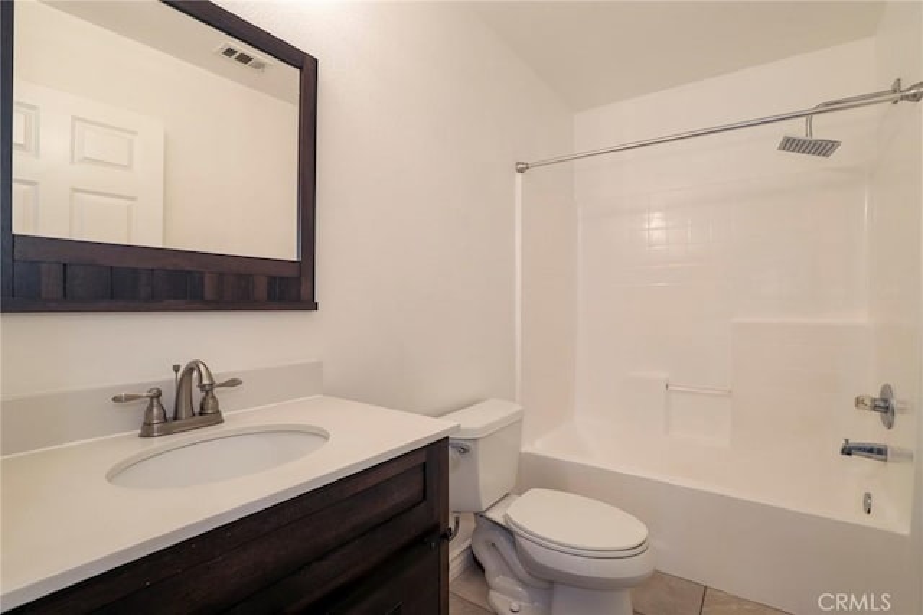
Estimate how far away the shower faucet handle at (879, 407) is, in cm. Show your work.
Endpoints: (887, 383), (887, 429)
Actual span: about 16.9 cm
Span in pixels = 429 - 383 = 46 px
Focal length: about 440 px
Distance = focal length * actual span / span in pixels = 440 * 16.9 / 46 = 161.7 cm
